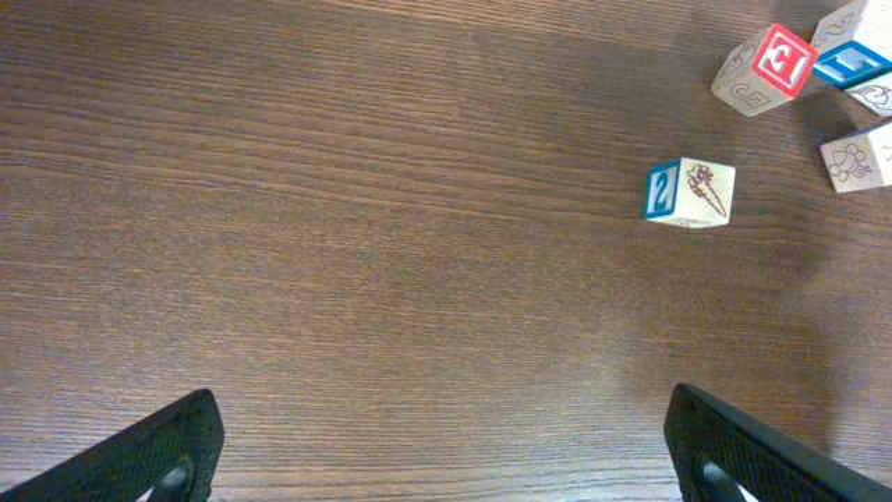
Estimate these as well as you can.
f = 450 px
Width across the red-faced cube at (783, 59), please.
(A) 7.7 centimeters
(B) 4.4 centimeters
(B)
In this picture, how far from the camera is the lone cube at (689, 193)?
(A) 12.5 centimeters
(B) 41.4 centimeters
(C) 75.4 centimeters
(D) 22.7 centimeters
(D)
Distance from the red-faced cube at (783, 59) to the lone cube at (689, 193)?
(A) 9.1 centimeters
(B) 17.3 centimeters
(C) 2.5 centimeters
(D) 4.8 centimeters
(A)
